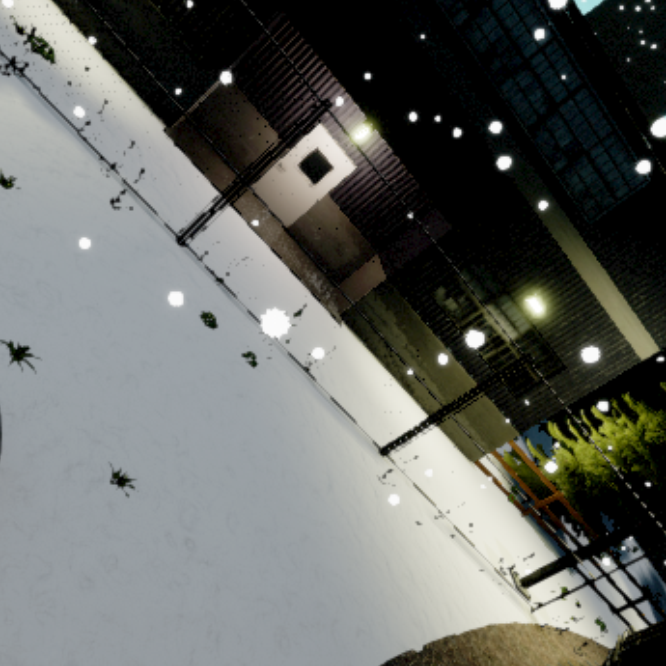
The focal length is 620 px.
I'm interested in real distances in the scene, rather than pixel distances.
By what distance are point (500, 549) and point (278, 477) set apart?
8916 millimetres

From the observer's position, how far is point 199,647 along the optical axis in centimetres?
460

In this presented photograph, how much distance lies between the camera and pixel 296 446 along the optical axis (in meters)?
8.59

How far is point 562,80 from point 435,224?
400cm

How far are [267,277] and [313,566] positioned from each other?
23.6 ft

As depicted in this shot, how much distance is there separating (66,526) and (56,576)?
0.43m

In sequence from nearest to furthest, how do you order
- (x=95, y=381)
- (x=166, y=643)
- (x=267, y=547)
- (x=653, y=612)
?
(x=166, y=643) < (x=95, y=381) < (x=267, y=547) < (x=653, y=612)

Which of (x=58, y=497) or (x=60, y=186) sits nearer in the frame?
(x=58, y=497)

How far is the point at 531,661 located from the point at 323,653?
6.54 meters

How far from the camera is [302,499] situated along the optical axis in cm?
771

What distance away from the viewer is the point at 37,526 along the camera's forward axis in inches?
158

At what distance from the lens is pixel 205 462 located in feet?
20.9

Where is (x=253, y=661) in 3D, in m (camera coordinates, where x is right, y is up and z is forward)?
(-0.68, -2.78, 5.02)

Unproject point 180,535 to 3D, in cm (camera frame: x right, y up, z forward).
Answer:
(-136, -180, 524)

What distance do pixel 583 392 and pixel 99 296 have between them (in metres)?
14.1

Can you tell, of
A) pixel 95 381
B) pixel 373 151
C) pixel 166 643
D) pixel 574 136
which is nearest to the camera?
pixel 166 643

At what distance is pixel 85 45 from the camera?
12657 millimetres

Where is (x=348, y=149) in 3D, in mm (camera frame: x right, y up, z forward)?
(289, 4629, 16232)

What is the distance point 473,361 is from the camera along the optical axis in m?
16.7

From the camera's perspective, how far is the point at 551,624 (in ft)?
46.0

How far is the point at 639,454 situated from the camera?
2005 cm

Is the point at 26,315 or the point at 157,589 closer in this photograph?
the point at 157,589

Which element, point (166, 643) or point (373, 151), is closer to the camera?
point (166, 643)
